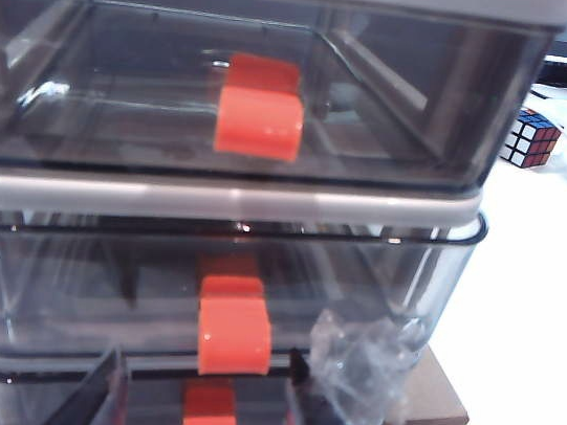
[request] For alignment with the top drawer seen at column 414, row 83, what lateral step should the arm take?
[reply] right by 4.6 cm
[request] In this camera frame, is the top drawer above or below where the gripper is pointing, i.e. should it move up or down?
[reply] up
[request] Along the direction of approach, how far does the top drawer lie ahead of the tips?
[reply] approx. 4.4 cm
